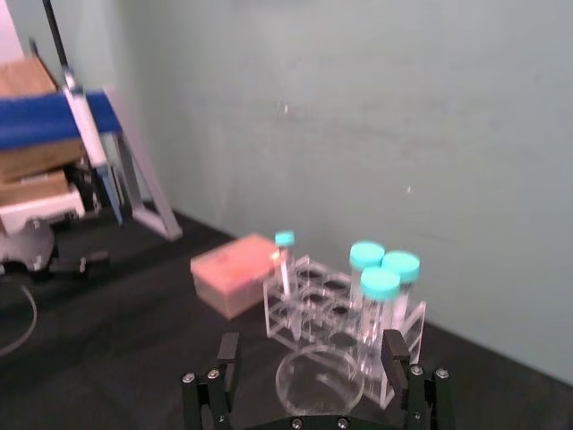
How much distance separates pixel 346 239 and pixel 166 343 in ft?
1.090

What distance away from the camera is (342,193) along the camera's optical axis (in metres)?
0.568

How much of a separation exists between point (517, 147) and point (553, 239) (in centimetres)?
11.2

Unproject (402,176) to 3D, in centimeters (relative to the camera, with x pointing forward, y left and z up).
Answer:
(48.7, -16.1, 5.4)

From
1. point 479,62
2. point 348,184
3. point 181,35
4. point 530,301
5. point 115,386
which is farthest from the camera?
point 181,35

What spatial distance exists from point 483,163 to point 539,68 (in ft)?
0.355

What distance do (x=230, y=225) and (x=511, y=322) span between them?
577mm

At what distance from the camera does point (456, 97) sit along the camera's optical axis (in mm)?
405

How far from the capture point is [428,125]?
1.440 ft

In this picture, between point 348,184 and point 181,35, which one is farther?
point 181,35

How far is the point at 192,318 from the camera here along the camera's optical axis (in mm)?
409

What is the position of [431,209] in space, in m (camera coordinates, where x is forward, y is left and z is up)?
(0.474, -0.197, 0.009)

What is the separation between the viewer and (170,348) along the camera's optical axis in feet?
1.222

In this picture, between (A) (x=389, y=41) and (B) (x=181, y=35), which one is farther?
(B) (x=181, y=35)

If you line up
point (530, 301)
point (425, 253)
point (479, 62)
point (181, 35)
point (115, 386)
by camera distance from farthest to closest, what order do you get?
point (181, 35) → point (425, 253) → point (530, 301) → point (479, 62) → point (115, 386)

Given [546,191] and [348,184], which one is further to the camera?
[348,184]

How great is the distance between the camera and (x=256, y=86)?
0.611m

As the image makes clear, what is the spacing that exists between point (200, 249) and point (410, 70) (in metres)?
0.380

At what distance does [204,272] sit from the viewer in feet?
1.433

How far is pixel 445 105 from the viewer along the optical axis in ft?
1.366

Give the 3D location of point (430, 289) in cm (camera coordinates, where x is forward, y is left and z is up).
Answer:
(52.2, -21.4, -11.0)

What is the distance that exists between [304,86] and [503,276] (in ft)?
1.257

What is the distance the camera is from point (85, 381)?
1.124 feet
